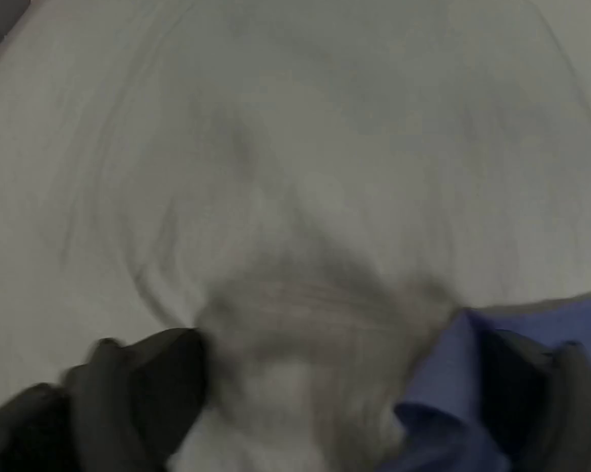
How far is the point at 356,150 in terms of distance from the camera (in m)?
0.100

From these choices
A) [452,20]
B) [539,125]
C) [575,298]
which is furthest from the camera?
[452,20]

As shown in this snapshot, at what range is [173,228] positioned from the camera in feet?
0.327

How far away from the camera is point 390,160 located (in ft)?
0.322

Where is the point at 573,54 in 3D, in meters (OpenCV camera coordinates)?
(0.193, -0.125, 0.107)

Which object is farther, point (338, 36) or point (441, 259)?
point (338, 36)

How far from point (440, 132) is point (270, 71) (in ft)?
0.257

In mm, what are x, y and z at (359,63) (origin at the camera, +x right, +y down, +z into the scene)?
(27, -77, 112)

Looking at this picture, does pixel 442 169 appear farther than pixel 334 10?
No

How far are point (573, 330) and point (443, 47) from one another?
5.69 inches

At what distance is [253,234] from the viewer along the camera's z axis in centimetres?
9.6

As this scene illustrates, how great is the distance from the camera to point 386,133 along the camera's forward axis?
0.332 feet

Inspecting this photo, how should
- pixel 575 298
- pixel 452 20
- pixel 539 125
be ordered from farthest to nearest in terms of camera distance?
pixel 452 20, pixel 539 125, pixel 575 298

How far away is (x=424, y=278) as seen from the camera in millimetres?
87

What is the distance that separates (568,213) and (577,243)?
0.045 feet

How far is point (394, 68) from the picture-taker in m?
0.109

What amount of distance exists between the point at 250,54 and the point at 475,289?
0.455 ft

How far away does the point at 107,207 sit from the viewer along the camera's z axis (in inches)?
4.14

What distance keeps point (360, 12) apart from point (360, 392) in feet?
0.582

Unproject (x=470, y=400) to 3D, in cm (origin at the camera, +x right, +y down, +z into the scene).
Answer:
(5.0, 5.3, 6.9)

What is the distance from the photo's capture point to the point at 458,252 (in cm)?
8.8

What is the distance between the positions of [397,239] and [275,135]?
0.059 metres

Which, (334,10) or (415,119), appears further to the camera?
(334,10)
